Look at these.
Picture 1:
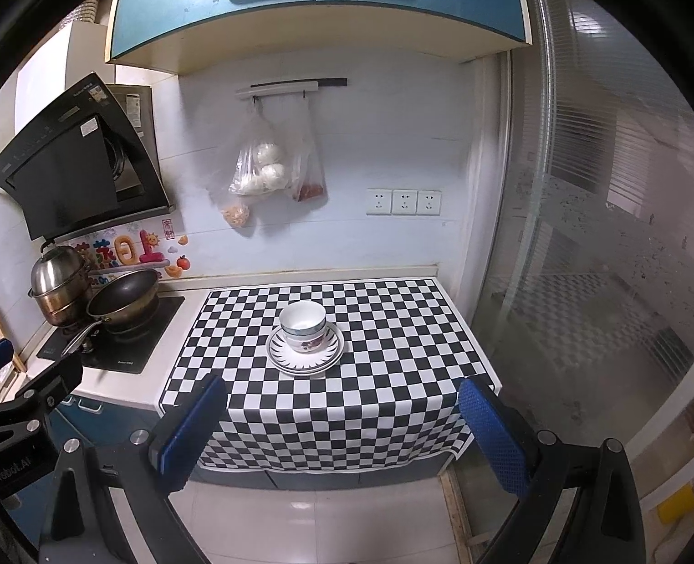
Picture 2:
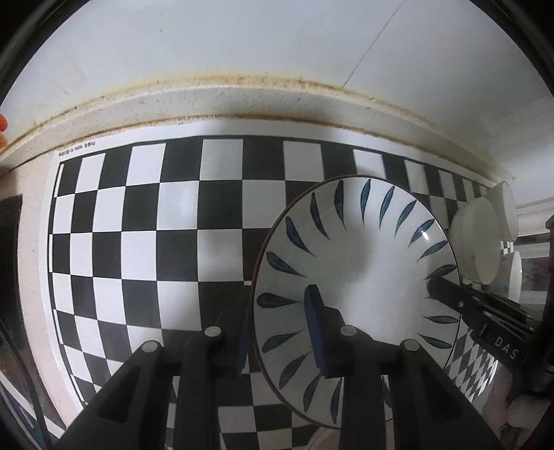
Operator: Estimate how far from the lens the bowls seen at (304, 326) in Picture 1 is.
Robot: 66.0 centimeters
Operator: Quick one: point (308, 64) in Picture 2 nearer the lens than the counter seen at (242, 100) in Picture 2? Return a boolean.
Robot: true
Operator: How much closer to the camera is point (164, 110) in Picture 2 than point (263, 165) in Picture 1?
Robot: 57.3 centimeters
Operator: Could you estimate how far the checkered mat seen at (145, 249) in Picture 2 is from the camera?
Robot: 17.2 centimeters
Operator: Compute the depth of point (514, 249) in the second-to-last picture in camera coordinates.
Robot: 72.8 centimeters
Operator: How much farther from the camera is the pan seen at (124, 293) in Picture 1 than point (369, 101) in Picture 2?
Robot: 66.9 centimeters
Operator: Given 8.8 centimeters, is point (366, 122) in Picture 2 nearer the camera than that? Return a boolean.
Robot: false
